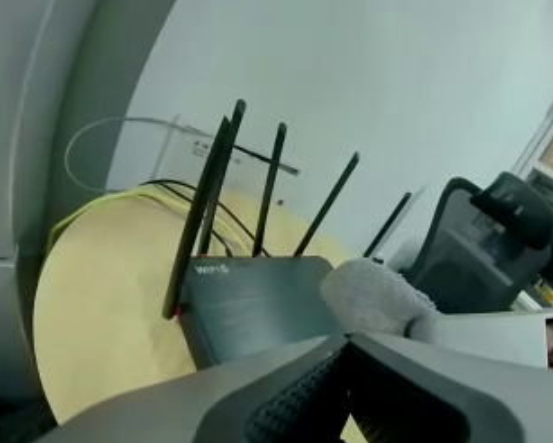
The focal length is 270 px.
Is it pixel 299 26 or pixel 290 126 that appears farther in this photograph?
pixel 290 126

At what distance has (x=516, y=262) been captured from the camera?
760 mm

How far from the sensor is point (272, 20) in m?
0.459

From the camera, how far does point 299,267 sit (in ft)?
1.336

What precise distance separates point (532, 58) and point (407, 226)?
120.9cm

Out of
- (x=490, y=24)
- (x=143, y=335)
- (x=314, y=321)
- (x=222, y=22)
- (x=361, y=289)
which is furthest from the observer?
(x=490, y=24)

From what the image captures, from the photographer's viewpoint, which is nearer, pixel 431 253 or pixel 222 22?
pixel 222 22

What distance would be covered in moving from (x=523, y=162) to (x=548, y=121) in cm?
37.7

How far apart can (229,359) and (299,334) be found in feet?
0.296

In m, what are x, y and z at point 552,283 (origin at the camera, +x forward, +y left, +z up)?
(1.038, -1.533, -0.416)

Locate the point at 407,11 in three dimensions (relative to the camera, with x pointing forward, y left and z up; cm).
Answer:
(48.8, -29.1, 51.3)

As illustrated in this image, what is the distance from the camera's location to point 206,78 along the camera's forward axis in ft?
1.650

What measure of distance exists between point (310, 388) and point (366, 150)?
72.4cm

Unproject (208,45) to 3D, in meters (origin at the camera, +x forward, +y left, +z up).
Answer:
(0.465, 0.145, 0.326)

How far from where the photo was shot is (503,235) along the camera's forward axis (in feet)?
2.510

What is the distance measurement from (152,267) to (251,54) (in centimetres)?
42.5

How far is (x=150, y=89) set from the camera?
0.489 metres

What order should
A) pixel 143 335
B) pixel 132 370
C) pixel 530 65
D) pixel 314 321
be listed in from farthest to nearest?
pixel 530 65
pixel 314 321
pixel 143 335
pixel 132 370

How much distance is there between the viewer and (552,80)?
1019mm

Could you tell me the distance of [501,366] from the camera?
0.058m

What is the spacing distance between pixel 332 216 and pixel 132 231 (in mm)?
589

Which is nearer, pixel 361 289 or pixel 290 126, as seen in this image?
pixel 361 289

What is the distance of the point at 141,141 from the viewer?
0.545 metres
